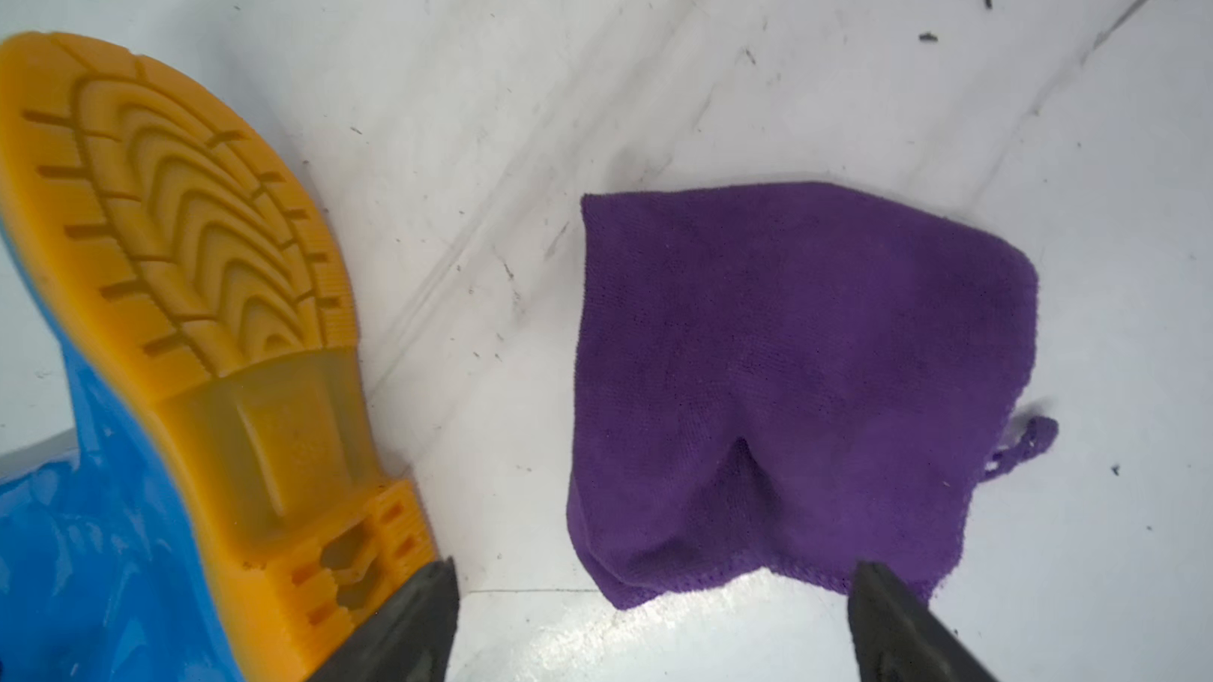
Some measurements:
Judging by the image, how wide do you think the purple fabric cloth @ <807, 354> is in mm?
About 131 mm across.
